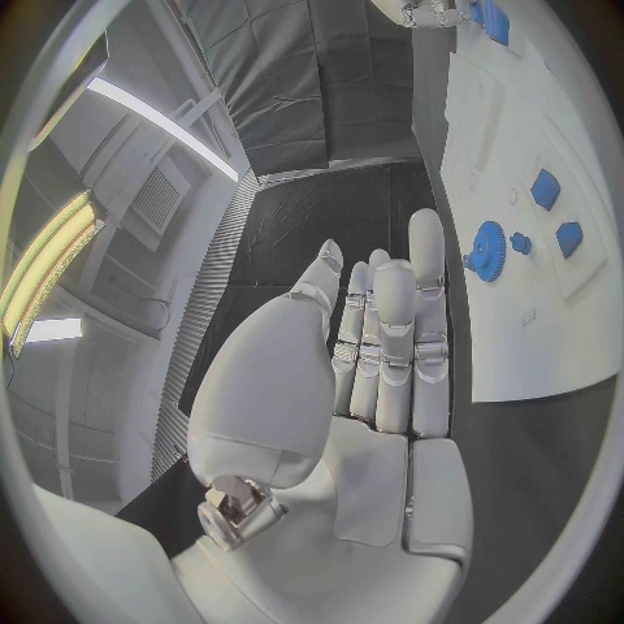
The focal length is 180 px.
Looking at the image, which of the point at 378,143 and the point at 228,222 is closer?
the point at 378,143

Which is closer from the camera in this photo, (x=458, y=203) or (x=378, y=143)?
(x=458, y=203)

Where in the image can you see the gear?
(486, 248)

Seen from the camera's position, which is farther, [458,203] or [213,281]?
[213,281]

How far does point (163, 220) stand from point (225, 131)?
1449 mm

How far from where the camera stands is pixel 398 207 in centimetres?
81.9

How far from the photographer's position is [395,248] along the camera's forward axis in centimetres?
76.7

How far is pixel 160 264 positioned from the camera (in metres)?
1.704

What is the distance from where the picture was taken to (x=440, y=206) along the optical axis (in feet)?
1.014

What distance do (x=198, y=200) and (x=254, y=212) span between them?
145.7cm

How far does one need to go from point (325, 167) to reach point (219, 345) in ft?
3.934

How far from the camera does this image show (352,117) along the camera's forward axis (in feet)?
2.677

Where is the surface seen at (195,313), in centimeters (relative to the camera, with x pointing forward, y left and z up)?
(122.8, 95.9, -1.6)

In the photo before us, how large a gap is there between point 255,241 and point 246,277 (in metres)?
0.231

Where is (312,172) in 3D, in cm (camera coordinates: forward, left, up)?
(116.8, 1.9, 83.6)

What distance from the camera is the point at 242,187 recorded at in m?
1.551

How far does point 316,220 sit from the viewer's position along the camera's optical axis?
995 mm

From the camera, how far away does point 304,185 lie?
1149 mm
